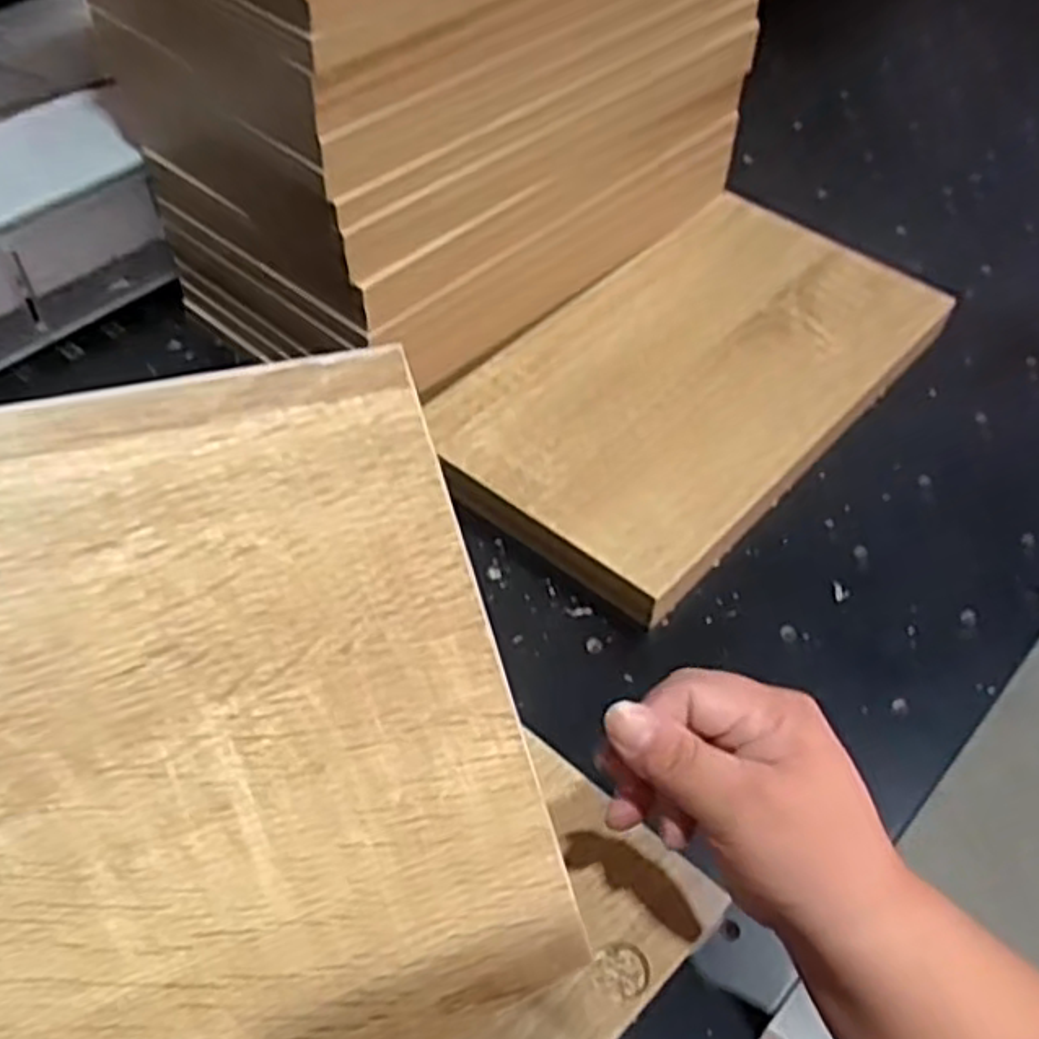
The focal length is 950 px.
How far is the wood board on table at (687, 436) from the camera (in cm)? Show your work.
Edges: (817, 233), (517, 539)
Actual size: about 28.1 cm
Size in pixels = sqrt((817 - 517)^2 + (539 - 233)^2) = 429 px
Depth = focal length * actual size / size in pixels = 950 * 28.1 / 429 = 62.2 cm
